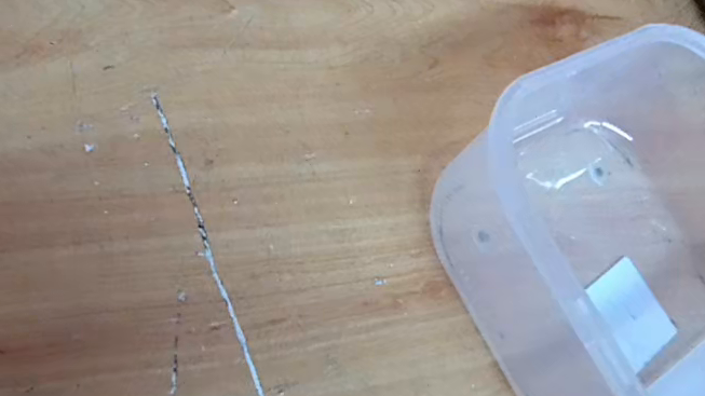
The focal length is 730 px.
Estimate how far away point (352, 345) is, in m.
0.241
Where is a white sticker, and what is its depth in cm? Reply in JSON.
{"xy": [620, 291], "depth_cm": 29.5}
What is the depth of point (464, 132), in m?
0.294
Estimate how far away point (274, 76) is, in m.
0.269
